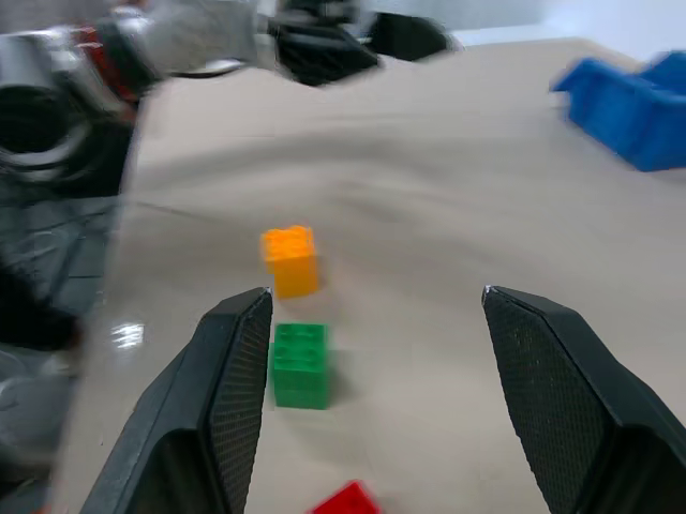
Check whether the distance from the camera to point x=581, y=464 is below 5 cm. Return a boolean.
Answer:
false
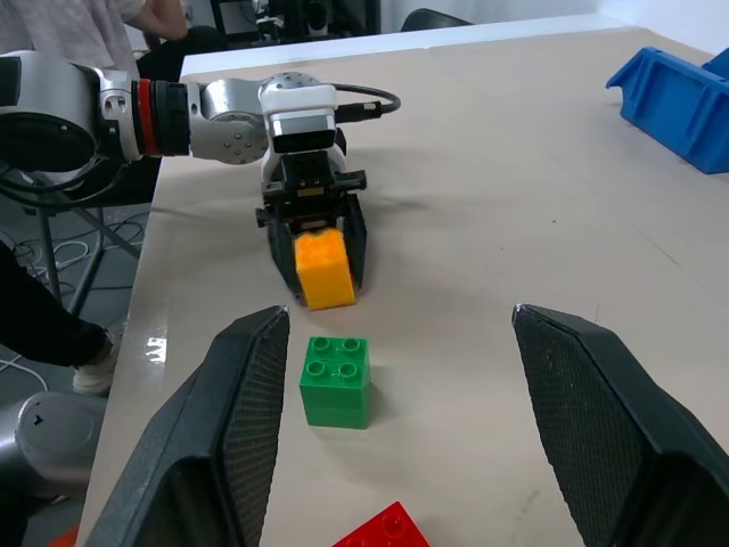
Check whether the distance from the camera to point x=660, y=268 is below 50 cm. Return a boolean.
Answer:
true
